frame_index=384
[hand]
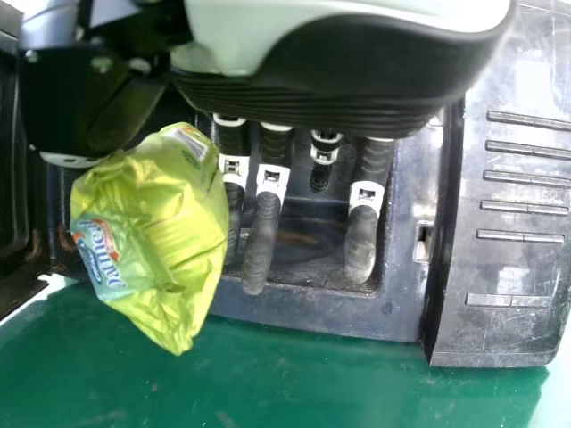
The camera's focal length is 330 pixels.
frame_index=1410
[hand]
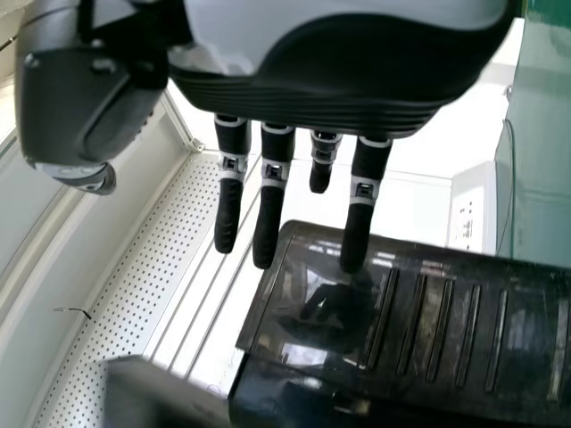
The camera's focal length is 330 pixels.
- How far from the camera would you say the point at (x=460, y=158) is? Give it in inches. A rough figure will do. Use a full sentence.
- From where the picture was taken, the point at (x=460, y=158) is about 29 inches away.
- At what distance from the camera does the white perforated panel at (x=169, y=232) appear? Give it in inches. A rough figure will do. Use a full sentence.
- The white perforated panel at (x=169, y=232) lies at roughly 37 inches from the camera.
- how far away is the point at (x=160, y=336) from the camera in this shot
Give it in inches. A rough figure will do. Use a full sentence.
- From where the picture was taken, the point at (x=160, y=336) is about 29 inches away.
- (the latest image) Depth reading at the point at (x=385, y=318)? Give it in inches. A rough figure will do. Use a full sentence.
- Looking through the camera, the point at (x=385, y=318) is about 7 inches away.
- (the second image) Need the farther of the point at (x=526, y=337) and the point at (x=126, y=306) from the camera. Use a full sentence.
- Depth comparison of the point at (x=526, y=337) and the point at (x=126, y=306): the farther is the point at (x=126, y=306).
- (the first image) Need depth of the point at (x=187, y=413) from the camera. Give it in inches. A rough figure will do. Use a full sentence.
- In camera coordinates, the point at (x=187, y=413) has a depth of 6 inches.
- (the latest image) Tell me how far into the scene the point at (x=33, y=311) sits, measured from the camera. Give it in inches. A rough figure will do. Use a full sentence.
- The camera is separated from the point at (x=33, y=311) by 25 inches.
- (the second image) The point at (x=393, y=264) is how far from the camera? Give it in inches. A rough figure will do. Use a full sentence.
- The z-distance from the camera to the point at (x=393, y=264) is 8 inches.
